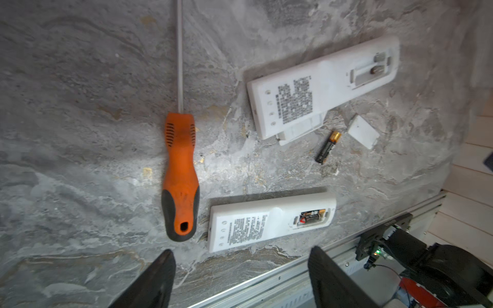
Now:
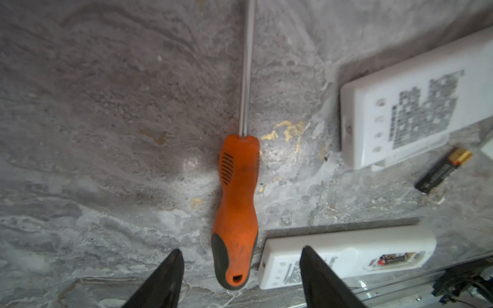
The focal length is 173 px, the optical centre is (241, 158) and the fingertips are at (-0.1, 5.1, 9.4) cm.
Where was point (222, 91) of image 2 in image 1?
[164, 81]
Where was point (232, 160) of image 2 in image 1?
[173, 126]
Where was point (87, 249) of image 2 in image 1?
[39, 221]
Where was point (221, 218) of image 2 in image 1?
[168, 175]
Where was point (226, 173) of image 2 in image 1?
[170, 138]
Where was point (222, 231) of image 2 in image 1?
[168, 185]
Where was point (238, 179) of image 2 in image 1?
[178, 140]
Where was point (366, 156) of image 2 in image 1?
[268, 128]
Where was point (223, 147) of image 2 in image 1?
[167, 120]
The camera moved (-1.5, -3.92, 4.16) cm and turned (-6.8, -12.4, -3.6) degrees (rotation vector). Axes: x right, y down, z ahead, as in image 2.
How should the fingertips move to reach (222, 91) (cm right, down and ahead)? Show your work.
In image 1: (164, 81)
Lens distortion: small, but non-square pixels can throw off triangulation
Depth by eye ~ 8.7 cm
Right of the camera ~ -1.0 cm
Down from the camera ~ -3.2 cm
From the fingertips = (right, down, depth) - fingertips = (-1.0, -3.2, 8.7) - (-0.1, 5.1, 9.4) = (-0.9, -8.3, -0.7) cm
Between the fingers? no
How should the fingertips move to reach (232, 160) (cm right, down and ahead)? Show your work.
In image 1: (173, 126)
Lens distortion: small
With the camera's turn undone = (173, 126) rotated by (6.8, 12.4, 3.6) degrees = (215, 104)
Parallax in y = 104 - 160 = -56 px
Pixels from centre = 104 - 158 = -54 px
Depth = (focal length * move down - pixels from centre * move ahead) / parallax = (173 * (-3.92) - (-54) * 4.16) / (-56) = (-678.16 - (-224.64)) / (-56) = -453.52 / (-56) = 8.1 cm
Right of the camera = (x - centre x) * depth / focal length = (232 - 241) * 8.1 / 173 = -0.4 cm
Down from the camera = (y - centre y) * depth / focal length = (160 - 158) * 8.1 / 173 = 0.1 cm
From the fingertips = (right, down, depth) - fingertips = (-0.4, 0.1, 8.1) - (-0.1, 5.1, 9.4) = (-0.3, -5.0, -1.3) cm
Between the fingers? no
